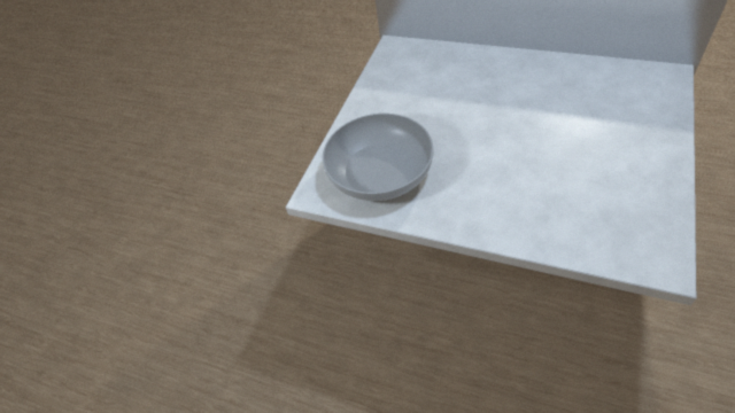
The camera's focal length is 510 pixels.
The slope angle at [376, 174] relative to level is 0°.
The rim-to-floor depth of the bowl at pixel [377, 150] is 2.3 inches.
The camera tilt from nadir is 39°.
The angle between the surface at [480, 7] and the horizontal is 90°.
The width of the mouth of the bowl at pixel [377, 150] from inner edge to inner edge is 9.5 inches.
